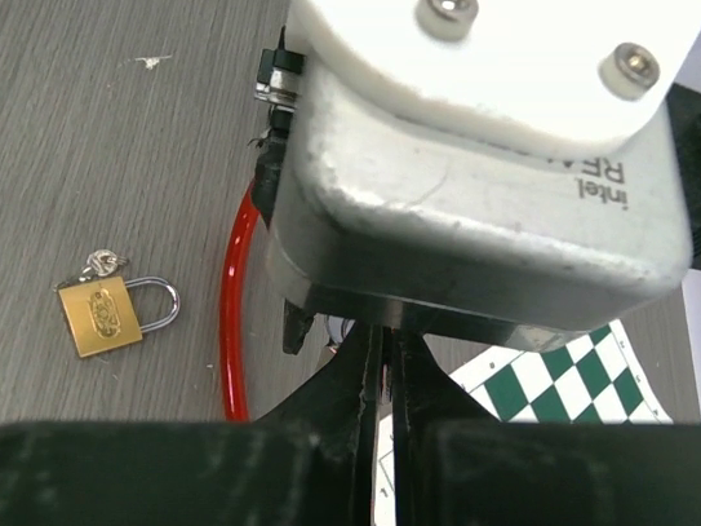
Say the depth of the spot at (87,493).
3.3cm.
what is distance of the spot at (222,56) to the camera
40.0cm.
Looking at this photo, what's the depth of the spot at (443,411)?
8.4cm.
